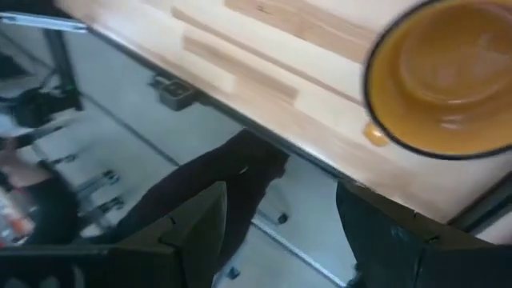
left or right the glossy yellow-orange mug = right
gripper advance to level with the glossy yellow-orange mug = 0.161 m
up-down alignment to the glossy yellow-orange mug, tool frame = 0.034 m up
